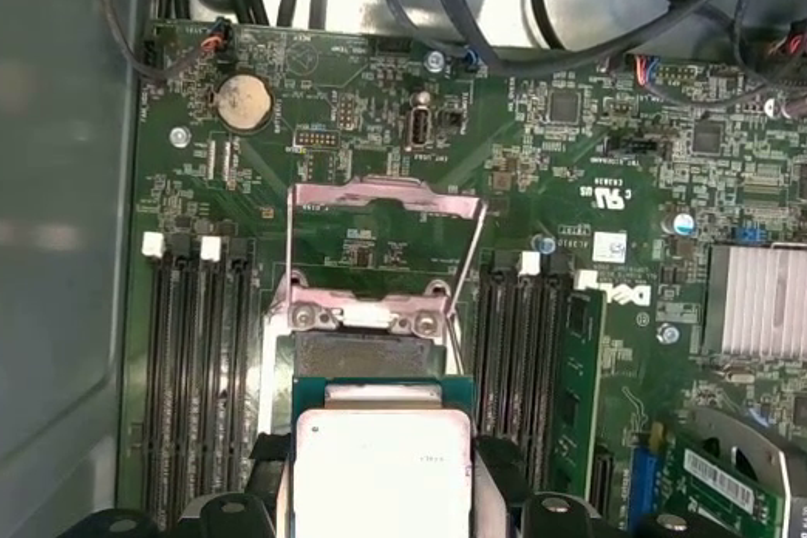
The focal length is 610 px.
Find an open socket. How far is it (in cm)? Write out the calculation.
Position in the image: (365, 350)
Edges: (294, 354), (444, 354)
Span in the image = 444 - 294 = 150 px
True span ~ 5.8 cm
Distance from the camera = focal length * true span / span in the image = 610 * 5.8 / 150 = 23.6 cm
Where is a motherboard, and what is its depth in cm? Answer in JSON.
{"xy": [597, 155], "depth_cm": 23.9}
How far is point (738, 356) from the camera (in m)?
0.242
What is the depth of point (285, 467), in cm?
13.1
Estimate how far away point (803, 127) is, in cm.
24.2
